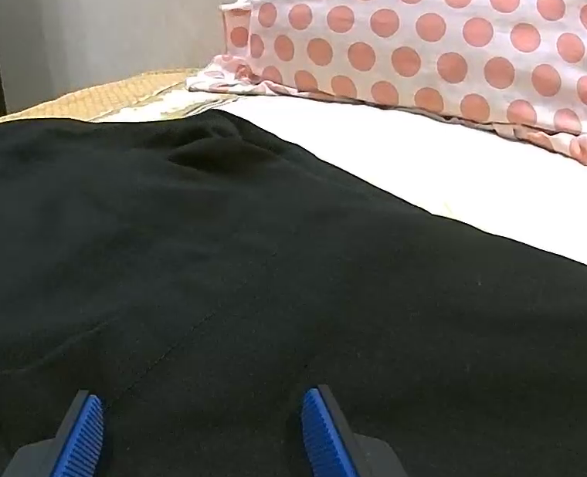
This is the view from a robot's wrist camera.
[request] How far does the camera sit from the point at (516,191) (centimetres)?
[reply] approximately 30.0 centimetres
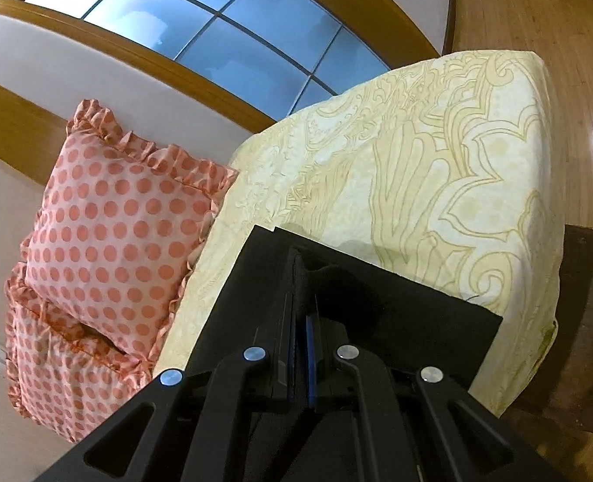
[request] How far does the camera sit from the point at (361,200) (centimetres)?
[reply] approximately 16.2 centimetres
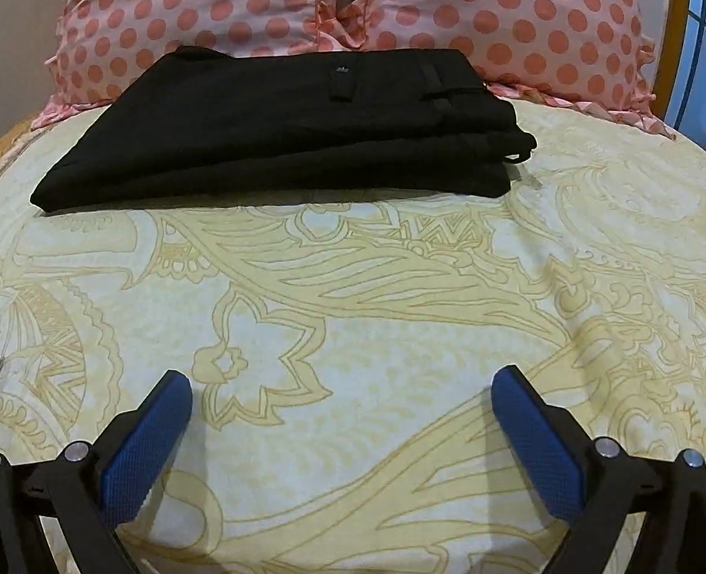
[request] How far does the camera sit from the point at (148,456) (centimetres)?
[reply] approximately 7.7 centimetres
